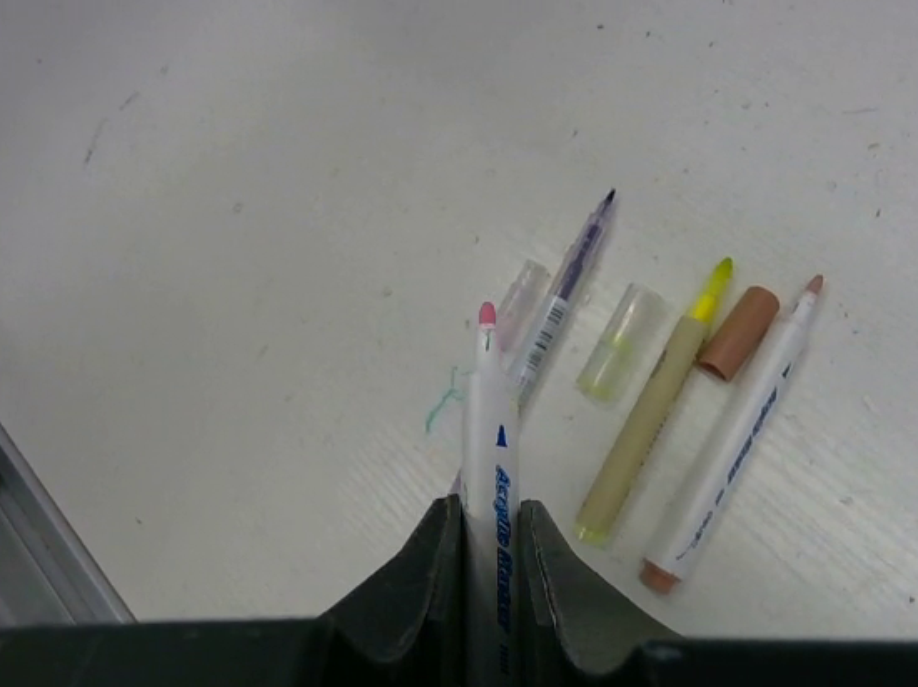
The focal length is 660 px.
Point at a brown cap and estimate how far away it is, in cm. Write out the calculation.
Position in the image: (746, 322)
Opposite edges: (712, 372), (770, 292)
Apparent span = √((770 − 712)² + (372 − 292)²) = 99 px
Actual span ≈ 3.2 cm
Distance from the camera = focal length × actual span ÷ apparent span = 660 × 3.2 ÷ 99 = 21.3 cm
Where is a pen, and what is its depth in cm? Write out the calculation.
Position in the image: (700, 502)
Opposite edges: (652, 589), (820, 276)
Apparent span = √((820 − 652)² + (589 − 276)²) = 355 px
Actual span ≈ 11.2 cm
Distance from the camera = focal length × actual span ÷ apparent span = 660 × 11.2 ÷ 355 = 20.8 cm
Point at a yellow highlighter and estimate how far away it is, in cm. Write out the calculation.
Position in the image: (628, 452)
Opposite edges: (585, 541), (724, 258)
Apparent span = √((724 − 585)² + (541 − 258)²) = 315 px
Actual span ≈ 10.3 cm
Distance from the camera = focal length × actual span ÷ apparent span = 660 × 10.3 ÷ 315 = 21.6 cm
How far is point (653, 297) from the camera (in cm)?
22.0
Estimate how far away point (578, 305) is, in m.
0.232
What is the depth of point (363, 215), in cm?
26.3
